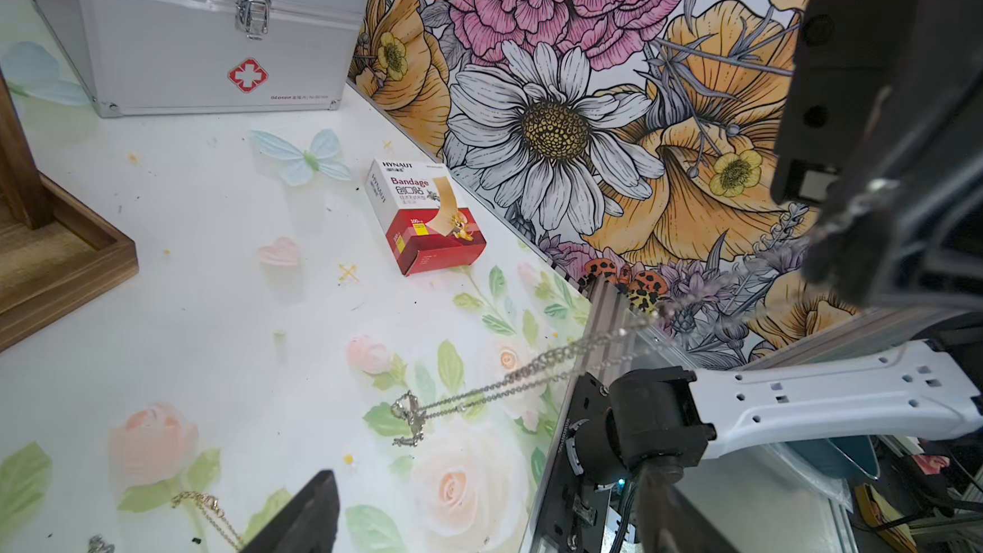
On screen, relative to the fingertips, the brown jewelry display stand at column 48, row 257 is higher.
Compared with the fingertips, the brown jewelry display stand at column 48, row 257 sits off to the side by 33cm left.
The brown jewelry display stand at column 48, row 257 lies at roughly 28cm from the camera.
